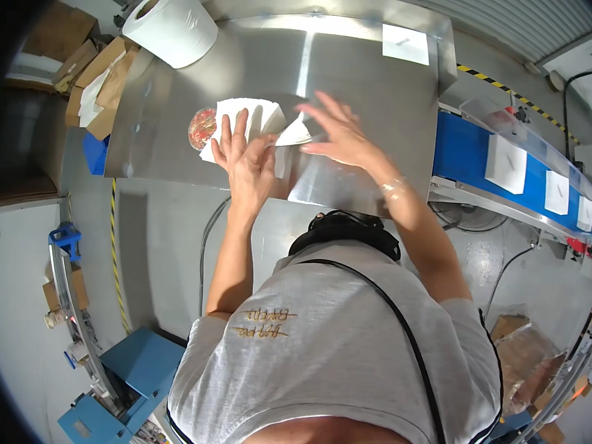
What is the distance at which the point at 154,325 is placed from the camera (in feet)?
5.326

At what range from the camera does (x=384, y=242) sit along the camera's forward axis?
1.430 ft

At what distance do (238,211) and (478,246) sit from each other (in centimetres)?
152.3

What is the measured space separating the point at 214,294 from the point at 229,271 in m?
0.055

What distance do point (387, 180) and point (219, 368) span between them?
332 millimetres

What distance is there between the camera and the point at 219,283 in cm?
35.8

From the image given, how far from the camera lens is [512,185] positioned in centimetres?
36.5

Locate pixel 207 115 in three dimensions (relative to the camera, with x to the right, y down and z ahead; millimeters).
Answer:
(-174, -204, 381)

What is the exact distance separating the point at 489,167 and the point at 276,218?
3.845ft

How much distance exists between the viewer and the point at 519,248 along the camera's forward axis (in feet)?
3.496

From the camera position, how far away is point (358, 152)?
333mm

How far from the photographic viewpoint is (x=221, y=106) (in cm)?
34.9

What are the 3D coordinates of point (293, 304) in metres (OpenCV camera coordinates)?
(-0.003, 0.083, 0.222)

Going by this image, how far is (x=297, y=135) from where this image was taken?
0.343 meters

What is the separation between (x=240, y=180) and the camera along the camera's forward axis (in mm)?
312

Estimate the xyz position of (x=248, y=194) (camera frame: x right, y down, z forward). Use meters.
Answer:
(-0.068, -0.040, 0.321)
